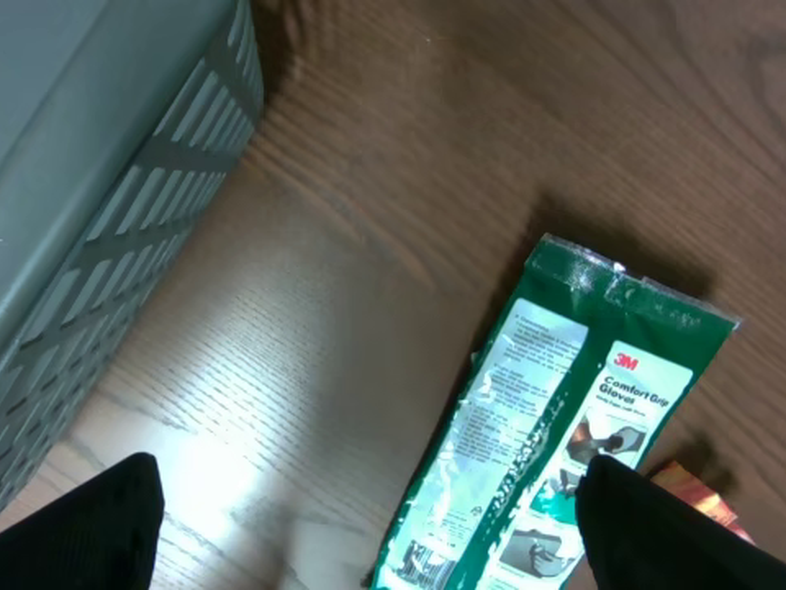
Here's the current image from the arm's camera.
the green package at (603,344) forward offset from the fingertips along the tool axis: 22.3 cm
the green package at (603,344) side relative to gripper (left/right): Right
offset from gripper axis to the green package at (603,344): 15.3 cm to the right, 10.7 cm down
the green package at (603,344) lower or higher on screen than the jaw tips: Higher
